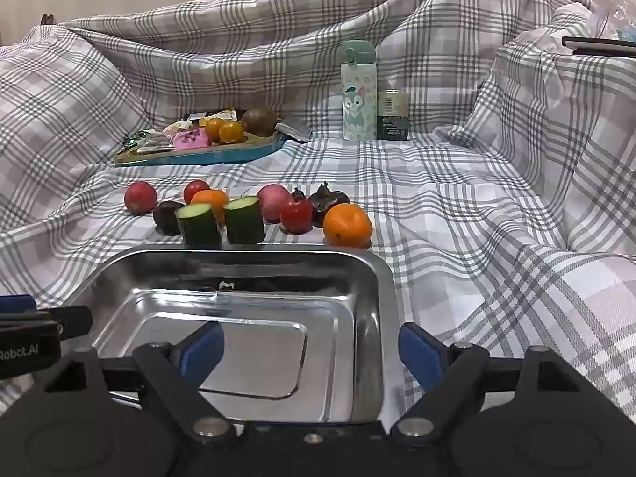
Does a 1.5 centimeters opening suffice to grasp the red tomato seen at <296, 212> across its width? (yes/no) No
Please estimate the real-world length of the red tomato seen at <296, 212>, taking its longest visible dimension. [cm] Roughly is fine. 4
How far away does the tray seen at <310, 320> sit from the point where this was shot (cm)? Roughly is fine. 25
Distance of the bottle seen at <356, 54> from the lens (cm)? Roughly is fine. 52
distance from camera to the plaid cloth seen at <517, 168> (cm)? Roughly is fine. 44
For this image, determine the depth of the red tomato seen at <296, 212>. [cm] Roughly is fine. 32
